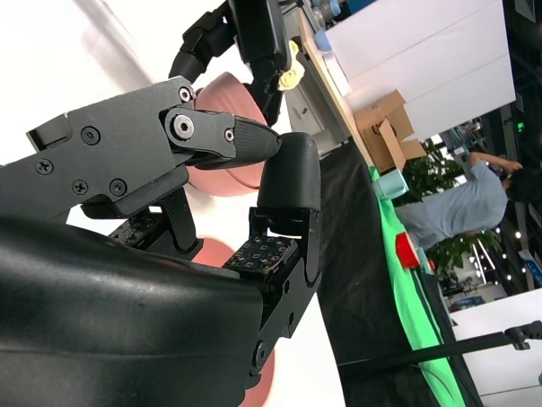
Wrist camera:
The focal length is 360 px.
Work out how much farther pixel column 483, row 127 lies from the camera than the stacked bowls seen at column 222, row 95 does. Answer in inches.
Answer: 140.7 in
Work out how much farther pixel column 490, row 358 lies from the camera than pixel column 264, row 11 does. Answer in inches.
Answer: 74.3 in
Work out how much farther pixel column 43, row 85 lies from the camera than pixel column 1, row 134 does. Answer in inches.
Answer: 1.8 in
